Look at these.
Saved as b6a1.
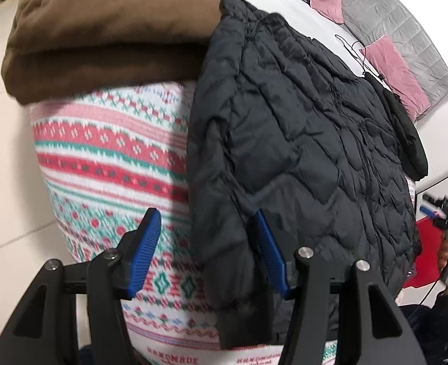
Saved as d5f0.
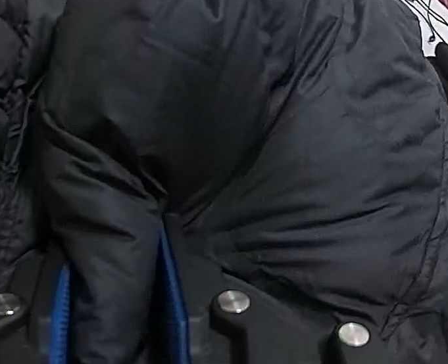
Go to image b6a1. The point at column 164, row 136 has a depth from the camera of 0.152m.
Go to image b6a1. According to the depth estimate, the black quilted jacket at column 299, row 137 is 0.186m from the camera.
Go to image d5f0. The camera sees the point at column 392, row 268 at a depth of 0.142m.
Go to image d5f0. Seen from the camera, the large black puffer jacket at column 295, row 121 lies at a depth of 0.143m.
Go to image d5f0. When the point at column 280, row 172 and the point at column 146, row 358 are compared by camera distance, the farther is the point at column 280, row 172.
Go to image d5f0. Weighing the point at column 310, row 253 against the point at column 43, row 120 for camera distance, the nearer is the point at column 43, row 120.
